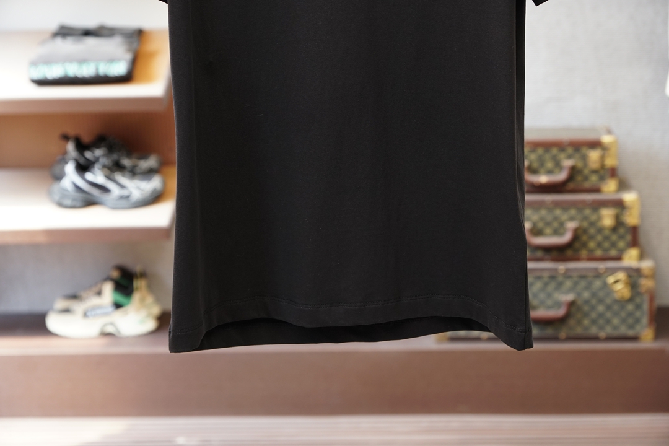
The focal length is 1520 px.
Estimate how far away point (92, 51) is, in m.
3.983
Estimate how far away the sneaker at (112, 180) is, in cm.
405.1
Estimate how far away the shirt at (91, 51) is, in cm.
400.1
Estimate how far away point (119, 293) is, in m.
4.011
